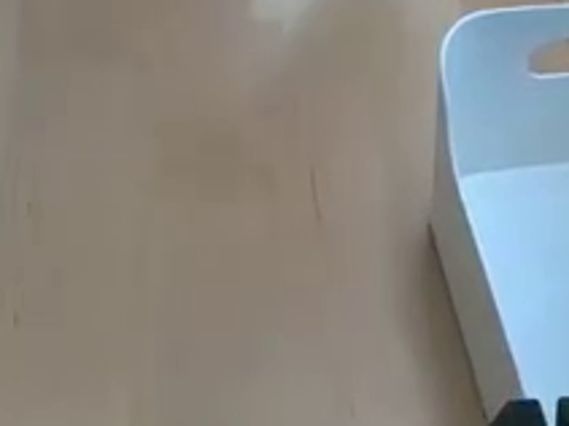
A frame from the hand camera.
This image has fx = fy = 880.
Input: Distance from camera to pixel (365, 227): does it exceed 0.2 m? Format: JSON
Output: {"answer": true}
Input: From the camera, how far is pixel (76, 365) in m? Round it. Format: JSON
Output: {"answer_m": 0.30}
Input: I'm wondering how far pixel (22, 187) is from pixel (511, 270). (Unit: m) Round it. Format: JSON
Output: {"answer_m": 0.18}
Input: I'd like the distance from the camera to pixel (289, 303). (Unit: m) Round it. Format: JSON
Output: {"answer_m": 0.31}
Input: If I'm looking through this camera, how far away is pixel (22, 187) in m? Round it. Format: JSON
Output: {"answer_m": 0.34}
